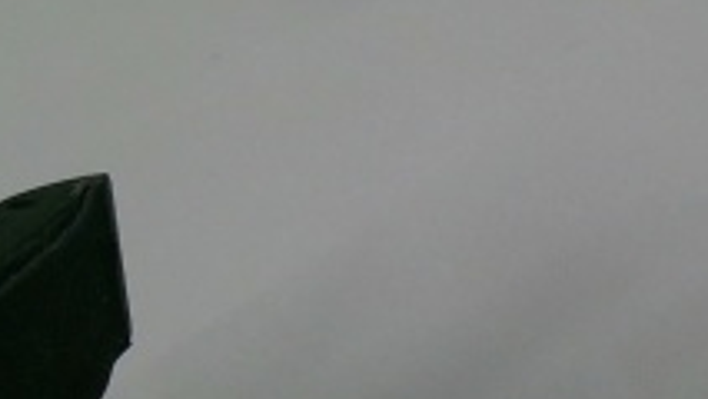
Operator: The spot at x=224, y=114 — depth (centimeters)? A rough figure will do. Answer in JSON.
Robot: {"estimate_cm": 22}
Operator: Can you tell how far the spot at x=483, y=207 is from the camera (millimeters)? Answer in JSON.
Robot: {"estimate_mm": 183}
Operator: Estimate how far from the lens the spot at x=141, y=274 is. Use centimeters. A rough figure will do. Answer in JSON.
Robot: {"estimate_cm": 19}
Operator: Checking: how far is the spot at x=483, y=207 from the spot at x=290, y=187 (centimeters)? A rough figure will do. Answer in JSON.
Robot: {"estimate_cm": 5}
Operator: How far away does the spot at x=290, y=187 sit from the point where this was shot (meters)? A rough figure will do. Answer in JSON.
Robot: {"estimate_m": 0.20}
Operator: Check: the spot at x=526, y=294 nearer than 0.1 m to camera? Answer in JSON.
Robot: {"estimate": false}
